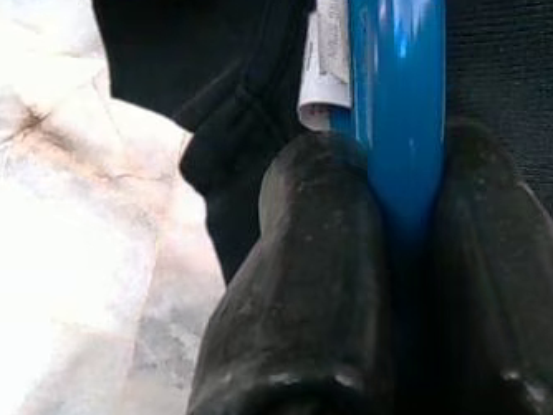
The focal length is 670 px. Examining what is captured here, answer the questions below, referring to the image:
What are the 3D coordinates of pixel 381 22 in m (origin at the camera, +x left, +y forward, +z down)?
(-0.011, 0.072, -0.020)

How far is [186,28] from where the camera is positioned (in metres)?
0.221

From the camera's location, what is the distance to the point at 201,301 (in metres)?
0.866

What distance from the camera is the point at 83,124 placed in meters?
0.992

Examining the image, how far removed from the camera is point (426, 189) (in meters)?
0.073

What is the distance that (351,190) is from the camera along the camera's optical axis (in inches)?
2.78

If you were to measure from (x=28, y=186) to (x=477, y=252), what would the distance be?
0.960 m

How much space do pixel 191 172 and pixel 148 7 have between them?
0.053m

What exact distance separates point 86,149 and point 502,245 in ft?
3.144

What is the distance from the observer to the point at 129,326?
859 mm

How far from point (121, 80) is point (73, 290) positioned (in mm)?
707

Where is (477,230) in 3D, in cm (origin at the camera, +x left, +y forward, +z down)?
(-2.0, 6.4, 0.2)

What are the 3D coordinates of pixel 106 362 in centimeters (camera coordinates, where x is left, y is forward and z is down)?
(20.3, 84.0, 19.0)

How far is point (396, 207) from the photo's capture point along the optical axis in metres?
0.074

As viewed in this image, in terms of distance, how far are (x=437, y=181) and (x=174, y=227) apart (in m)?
0.854

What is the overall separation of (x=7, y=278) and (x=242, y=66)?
775 millimetres

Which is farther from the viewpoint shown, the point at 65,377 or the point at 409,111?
the point at 65,377

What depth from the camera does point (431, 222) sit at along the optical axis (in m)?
0.073

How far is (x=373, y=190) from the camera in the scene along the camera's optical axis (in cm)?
7.4
